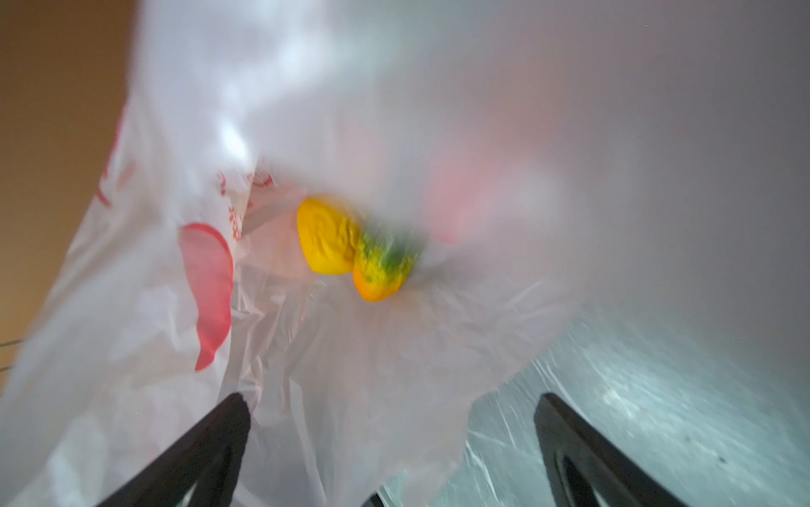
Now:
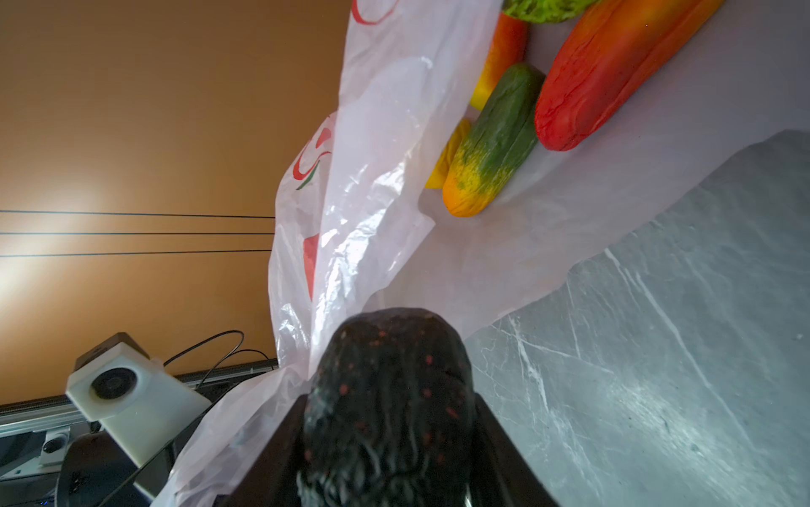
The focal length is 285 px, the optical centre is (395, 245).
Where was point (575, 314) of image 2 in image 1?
[502, 402]
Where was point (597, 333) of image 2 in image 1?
[525, 422]
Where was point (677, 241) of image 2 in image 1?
[572, 336]
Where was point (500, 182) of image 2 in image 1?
[407, 267]
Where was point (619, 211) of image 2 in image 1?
[518, 302]
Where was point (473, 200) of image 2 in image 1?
[384, 289]
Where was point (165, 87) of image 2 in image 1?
out of view
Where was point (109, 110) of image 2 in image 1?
out of view
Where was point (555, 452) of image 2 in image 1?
out of view
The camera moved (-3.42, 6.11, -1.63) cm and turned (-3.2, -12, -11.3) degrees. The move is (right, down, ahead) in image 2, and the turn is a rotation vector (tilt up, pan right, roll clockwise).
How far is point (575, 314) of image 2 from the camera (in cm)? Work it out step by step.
Match in image 1: (502, 402)
Lens distortion: small, but non-square pixels can throw off triangulation
Depth ≈ 20.0 cm
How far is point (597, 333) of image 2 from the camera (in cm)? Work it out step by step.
Match in image 1: (525, 422)
Lens distortion: small, but non-square pixels can throw off triangulation
Depth ≈ 18.6 cm
